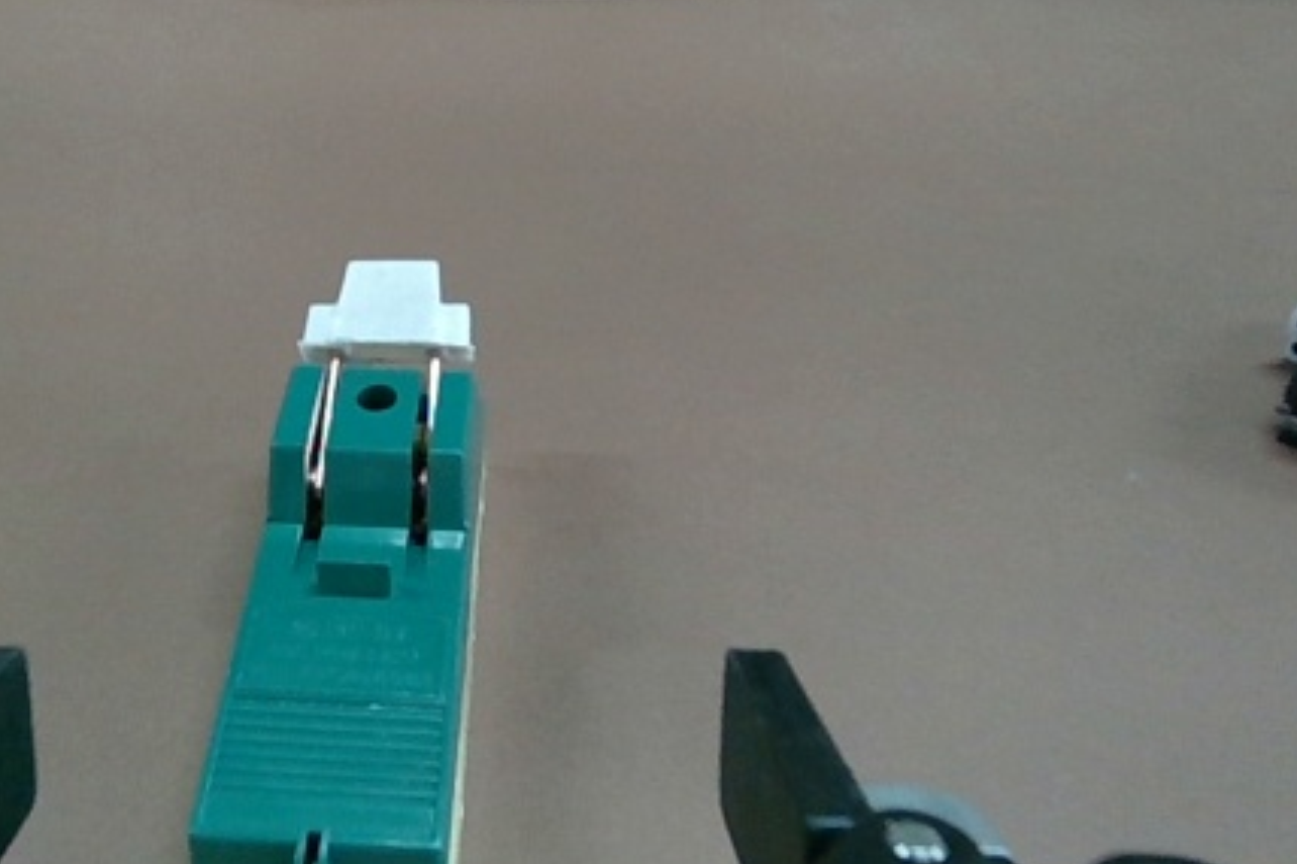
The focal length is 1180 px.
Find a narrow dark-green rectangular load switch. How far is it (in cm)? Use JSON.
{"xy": [328, 795], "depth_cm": 19.8}
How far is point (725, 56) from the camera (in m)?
0.51
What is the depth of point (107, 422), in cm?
31.9
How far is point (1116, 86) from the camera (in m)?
0.49
